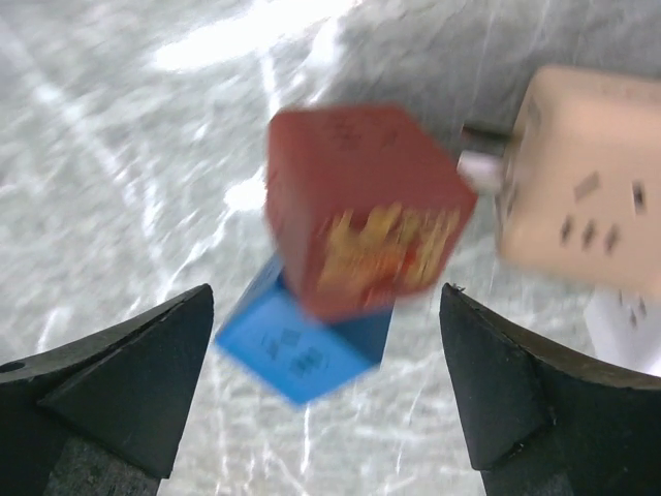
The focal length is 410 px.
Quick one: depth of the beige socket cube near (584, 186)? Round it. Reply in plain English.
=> The depth is 11 centimeters.
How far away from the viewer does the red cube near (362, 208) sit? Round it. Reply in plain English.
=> The red cube near (362, 208) sits about 11 centimeters away.
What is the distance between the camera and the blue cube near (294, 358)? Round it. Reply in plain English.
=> That's 18 centimeters.
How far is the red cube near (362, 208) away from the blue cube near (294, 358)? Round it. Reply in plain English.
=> Looks like 9 centimeters.
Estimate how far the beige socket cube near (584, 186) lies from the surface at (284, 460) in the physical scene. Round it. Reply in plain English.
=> It's about 35 centimeters.
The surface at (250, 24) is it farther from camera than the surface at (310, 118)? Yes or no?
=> Yes.
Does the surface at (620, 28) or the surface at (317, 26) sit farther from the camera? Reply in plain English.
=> the surface at (317, 26)
